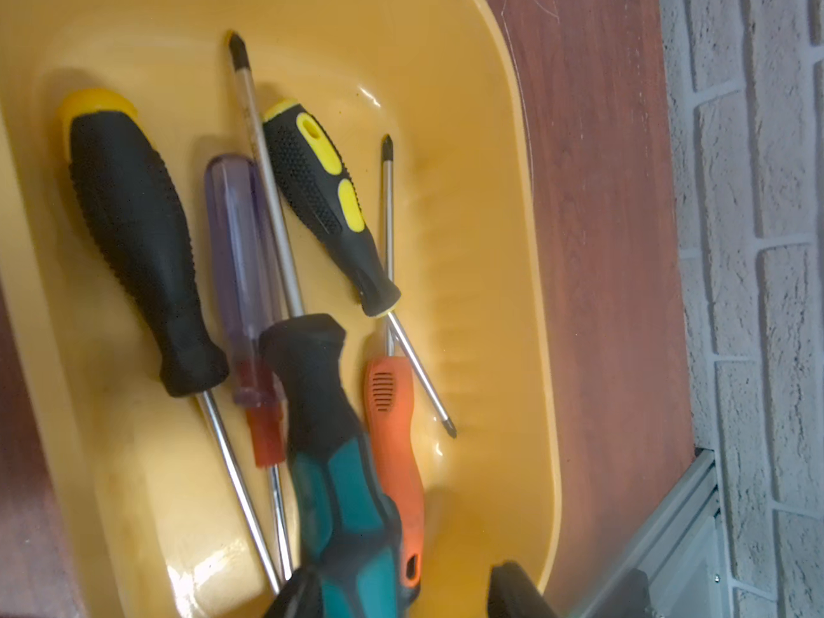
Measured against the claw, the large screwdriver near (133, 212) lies left.
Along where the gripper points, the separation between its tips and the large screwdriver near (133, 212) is 2.5in.
